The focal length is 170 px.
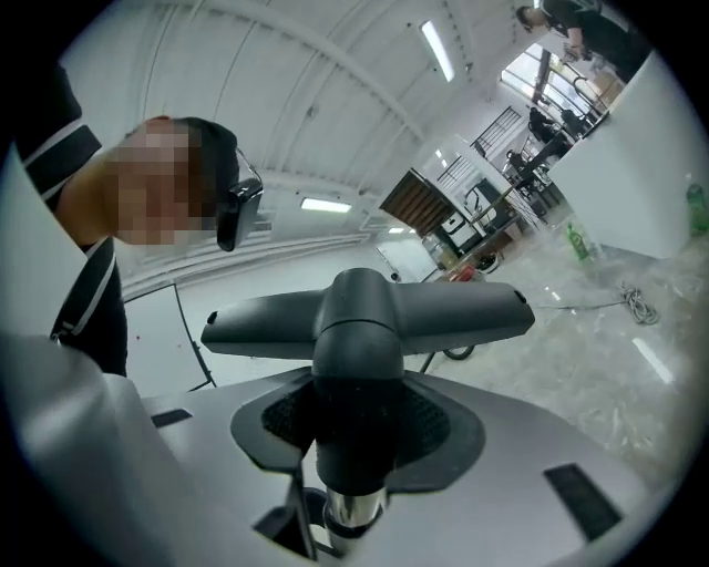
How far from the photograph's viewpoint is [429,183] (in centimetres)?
357.3

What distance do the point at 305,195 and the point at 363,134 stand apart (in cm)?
139.8

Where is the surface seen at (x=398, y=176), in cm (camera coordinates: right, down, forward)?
(89.0, -247.0, 339.8)

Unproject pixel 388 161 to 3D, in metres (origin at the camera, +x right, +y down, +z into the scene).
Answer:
(0.607, -2.583, 3.020)

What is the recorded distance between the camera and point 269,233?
246.0 cm

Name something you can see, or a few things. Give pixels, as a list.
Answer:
- nozzle (365, 316)

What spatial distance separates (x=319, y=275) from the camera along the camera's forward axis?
3.415 meters

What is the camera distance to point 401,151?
2.934 m

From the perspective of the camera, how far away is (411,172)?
348.3cm

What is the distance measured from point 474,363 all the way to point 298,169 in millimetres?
2942

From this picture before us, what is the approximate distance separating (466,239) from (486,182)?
1381 millimetres

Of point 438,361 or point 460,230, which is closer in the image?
point 438,361

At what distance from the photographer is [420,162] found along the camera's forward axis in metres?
3.207

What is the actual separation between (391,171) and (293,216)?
7.862 ft

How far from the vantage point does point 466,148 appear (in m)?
2.433

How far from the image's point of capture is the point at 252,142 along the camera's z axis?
4.518ft

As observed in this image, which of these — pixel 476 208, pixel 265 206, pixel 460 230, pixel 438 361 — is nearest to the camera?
pixel 438 361

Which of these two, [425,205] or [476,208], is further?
[425,205]
